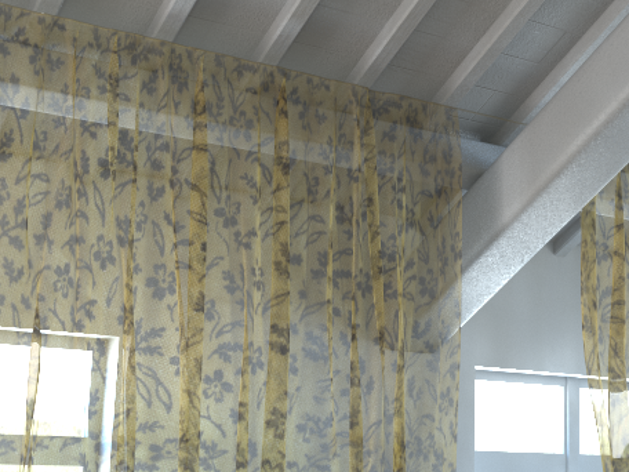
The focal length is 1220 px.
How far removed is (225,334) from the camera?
9.99 metres

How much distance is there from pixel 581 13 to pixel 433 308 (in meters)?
5.79

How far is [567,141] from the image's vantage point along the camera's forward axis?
475 centimetres

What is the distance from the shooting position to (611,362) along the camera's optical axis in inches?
626

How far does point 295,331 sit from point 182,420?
3.32 metres

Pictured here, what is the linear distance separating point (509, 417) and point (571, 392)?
1.38 ft

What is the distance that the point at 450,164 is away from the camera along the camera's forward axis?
10.6 meters

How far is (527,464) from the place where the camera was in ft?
20.4

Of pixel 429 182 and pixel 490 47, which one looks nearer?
pixel 490 47

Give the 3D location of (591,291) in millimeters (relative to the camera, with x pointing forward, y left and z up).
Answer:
(15571, -3574, -726)

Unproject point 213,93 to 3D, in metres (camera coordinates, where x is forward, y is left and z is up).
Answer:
(10.21, 0.82, 1.18)

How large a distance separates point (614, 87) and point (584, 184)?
19.9 inches

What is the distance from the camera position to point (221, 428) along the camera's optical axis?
9780mm

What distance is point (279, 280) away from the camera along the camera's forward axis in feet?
47.6

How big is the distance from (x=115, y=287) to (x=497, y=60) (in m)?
5.47

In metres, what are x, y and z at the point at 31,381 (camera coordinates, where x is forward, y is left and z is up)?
(18.27, 4.06, -2.10)

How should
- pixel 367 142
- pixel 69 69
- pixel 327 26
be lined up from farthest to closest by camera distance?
pixel 367 142 > pixel 69 69 > pixel 327 26

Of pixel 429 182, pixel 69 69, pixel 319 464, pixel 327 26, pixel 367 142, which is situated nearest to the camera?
pixel 327 26

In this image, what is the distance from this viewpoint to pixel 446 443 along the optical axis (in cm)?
999

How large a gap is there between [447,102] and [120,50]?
5.52 m

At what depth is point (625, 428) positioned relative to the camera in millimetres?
21764

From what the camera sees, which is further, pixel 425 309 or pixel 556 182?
pixel 425 309

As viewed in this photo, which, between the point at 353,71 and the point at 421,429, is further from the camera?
the point at 421,429
